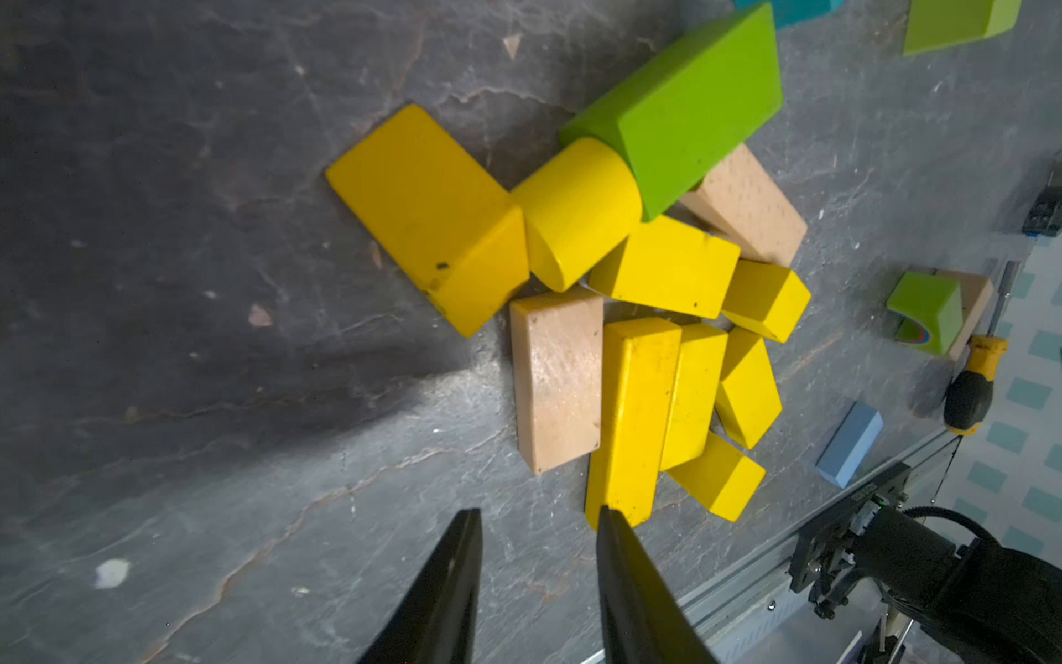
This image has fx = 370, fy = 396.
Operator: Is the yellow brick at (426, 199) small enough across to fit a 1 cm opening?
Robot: no
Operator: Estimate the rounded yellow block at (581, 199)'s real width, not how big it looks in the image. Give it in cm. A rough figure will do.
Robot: 3 cm
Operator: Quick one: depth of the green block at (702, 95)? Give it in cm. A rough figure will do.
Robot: 10 cm
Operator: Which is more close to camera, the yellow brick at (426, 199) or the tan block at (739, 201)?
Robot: the yellow brick
